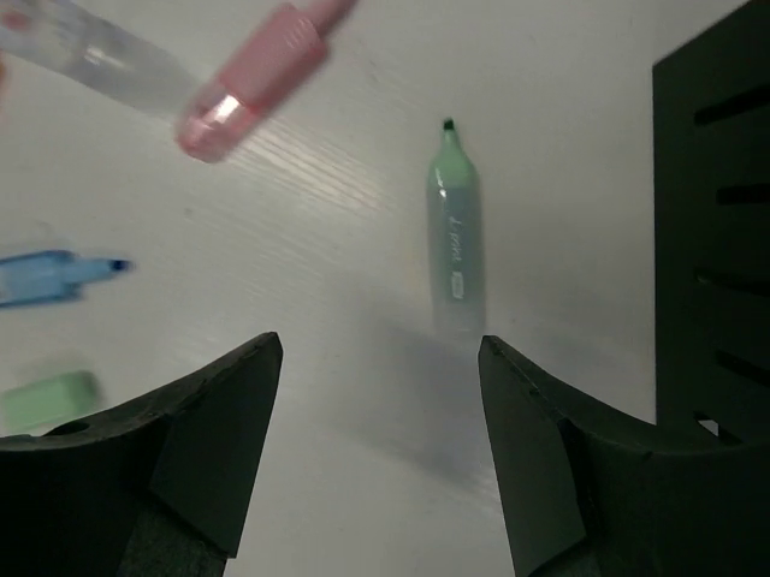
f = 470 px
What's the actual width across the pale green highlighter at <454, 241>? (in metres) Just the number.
0.026
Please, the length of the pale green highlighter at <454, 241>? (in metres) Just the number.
0.104
